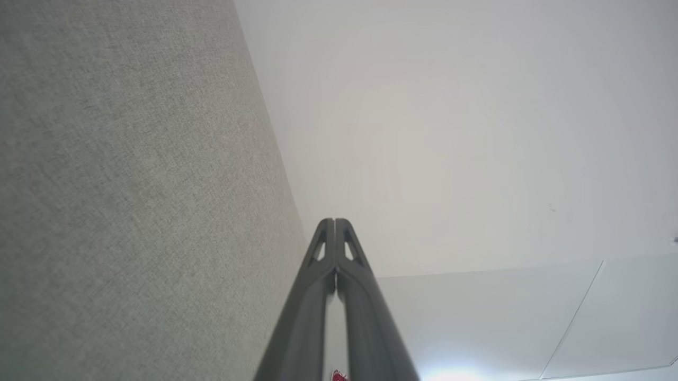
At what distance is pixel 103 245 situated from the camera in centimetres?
13.4

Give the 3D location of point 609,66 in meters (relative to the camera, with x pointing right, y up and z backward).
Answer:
(0.474, 0.202, -0.427)

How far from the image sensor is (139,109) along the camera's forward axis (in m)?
0.163

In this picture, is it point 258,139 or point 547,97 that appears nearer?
point 258,139

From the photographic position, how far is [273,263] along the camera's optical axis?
1.063ft

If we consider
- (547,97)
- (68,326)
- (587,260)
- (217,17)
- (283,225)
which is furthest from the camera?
(587,260)

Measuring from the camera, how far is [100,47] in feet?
0.463

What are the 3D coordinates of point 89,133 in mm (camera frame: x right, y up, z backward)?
(-129, 26, -132)

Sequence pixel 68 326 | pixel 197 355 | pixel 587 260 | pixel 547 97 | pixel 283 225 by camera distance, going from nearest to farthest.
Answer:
pixel 68 326 → pixel 197 355 → pixel 283 225 → pixel 547 97 → pixel 587 260

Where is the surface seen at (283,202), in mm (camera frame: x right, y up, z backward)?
(-79, -30, -389)

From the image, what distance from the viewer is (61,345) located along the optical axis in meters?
0.111

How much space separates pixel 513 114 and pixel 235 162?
51.7cm

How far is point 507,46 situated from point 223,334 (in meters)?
0.582

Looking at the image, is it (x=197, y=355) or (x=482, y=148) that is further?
(x=482, y=148)

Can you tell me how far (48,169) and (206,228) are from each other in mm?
110

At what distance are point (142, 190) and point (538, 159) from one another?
2.174ft

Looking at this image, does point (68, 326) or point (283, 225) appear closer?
point (68, 326)

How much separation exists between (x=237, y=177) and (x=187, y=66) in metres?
0.107

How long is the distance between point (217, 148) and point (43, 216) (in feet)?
0.457

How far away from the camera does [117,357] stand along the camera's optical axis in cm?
13.5

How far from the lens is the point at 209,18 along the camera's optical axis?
0.848 ft

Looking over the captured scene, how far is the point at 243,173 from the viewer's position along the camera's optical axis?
0.920 ft

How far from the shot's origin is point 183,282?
183 millimetres
